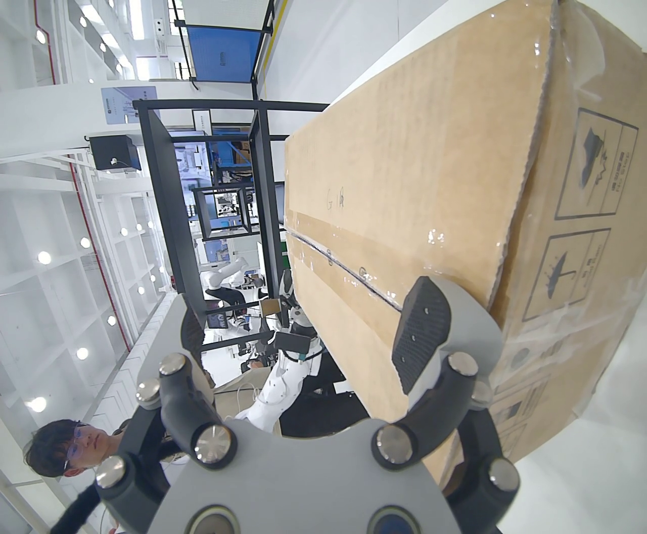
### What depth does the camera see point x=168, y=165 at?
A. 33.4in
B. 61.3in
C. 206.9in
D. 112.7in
A. 33.4in

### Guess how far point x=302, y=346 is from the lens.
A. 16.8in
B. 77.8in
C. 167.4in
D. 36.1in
A. 16.8in

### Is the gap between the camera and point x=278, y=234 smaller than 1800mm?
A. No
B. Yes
B. Yes

